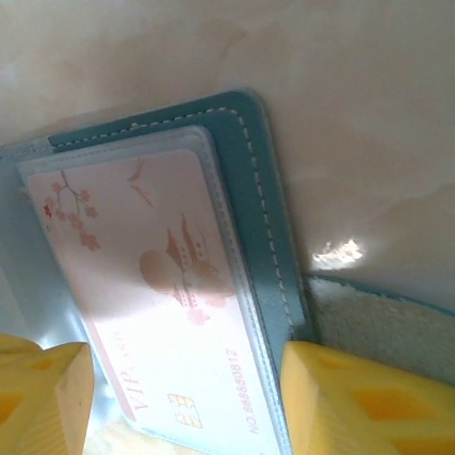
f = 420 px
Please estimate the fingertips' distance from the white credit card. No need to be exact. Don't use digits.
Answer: three centimetres
